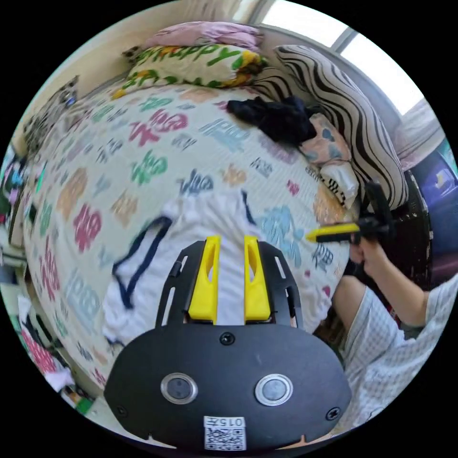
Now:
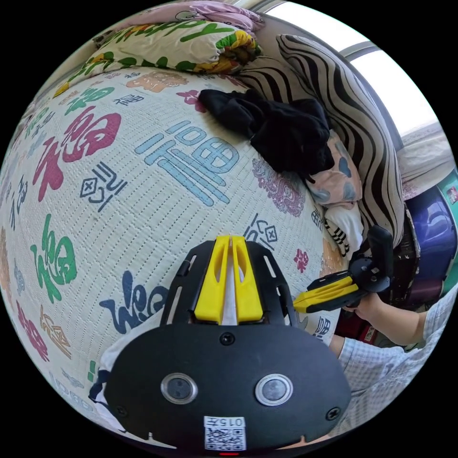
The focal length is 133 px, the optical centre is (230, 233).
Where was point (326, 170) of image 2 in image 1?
[312, 138]
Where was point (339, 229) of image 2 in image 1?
[331, 179]
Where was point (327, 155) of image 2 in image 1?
[309, 128]
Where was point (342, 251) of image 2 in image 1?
[340, 199]
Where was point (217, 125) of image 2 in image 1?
[238, 119]
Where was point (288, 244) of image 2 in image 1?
[283, 176]
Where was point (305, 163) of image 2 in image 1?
[294, 135]
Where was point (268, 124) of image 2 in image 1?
[267, 115]
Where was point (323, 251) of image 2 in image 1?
[317, 191]
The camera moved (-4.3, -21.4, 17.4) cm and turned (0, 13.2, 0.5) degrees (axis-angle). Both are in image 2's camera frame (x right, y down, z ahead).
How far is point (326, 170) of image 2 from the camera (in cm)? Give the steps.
Same point in image 1: (312, 138)
Lens distortion: too large to triangulate
Depth ≈ 30.1 cm
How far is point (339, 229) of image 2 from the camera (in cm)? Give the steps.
Same point in image 1: (331, 179)
Lens distortion: too large to triangulate
Depth ≈ 33.8 cm
